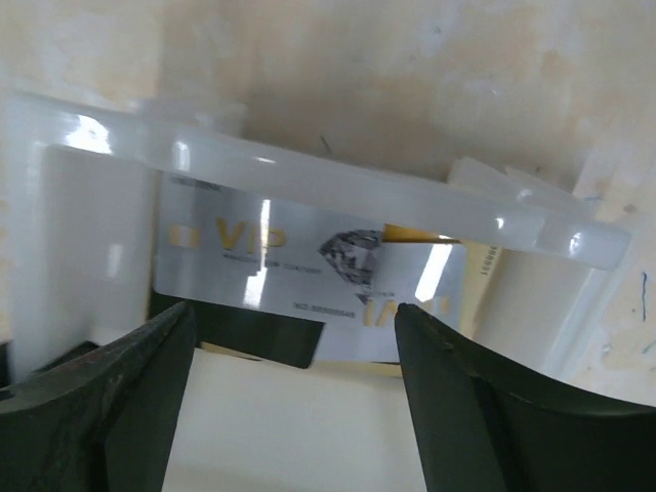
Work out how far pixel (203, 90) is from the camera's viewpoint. 0.165 m.
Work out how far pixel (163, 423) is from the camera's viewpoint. 0.114 m.
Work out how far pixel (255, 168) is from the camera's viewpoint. 0.096 m.
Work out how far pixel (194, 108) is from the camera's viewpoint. 0.167 m.
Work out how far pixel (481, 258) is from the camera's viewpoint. 0.185 m.
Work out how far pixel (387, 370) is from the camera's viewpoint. 0.207 m.
